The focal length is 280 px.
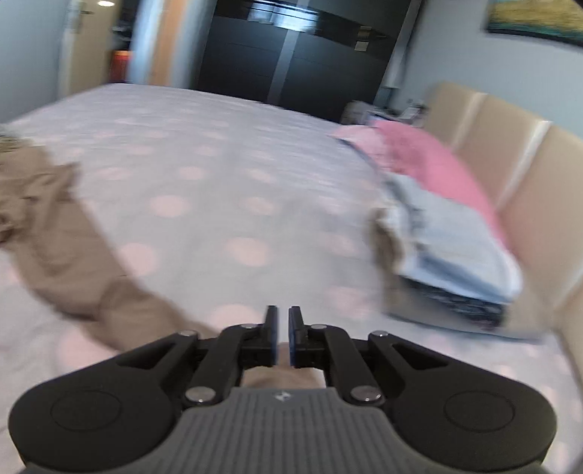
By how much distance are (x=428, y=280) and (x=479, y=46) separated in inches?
63.86

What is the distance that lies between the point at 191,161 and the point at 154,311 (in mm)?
478

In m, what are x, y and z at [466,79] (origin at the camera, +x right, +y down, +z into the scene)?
(1.025, -0.933, 1.221)

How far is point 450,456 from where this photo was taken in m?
0.031

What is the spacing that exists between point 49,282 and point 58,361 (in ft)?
0.404

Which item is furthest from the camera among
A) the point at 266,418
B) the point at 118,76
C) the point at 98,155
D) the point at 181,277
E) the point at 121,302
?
the point at 118,76

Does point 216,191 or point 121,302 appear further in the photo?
point 216,191

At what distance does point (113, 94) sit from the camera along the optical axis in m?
1.083

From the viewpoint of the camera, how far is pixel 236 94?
2237 millimetres

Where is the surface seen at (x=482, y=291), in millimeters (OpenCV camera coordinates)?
(335, 93, 404)

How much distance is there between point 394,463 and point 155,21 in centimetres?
362.2

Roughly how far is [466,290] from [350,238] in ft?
0.926

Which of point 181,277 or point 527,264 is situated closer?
point 181,277

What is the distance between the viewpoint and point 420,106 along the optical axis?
5.670ft

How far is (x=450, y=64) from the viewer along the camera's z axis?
4.545ft

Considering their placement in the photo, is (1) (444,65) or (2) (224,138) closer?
(2) (224,138)

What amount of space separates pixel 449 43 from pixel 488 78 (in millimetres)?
636

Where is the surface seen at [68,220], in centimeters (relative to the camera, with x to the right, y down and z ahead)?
(-38.4, -3.2, 37.3)

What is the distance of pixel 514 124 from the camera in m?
0.788

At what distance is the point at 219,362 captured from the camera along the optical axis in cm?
6.6

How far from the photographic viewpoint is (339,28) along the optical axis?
1883 millimetres

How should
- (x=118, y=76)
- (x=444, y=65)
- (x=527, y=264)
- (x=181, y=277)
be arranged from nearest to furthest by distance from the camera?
(x=181, y=277) < (x=527, y=264) < (x=444, y=65) < (x=118, y=76)

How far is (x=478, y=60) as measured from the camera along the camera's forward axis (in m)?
1.096
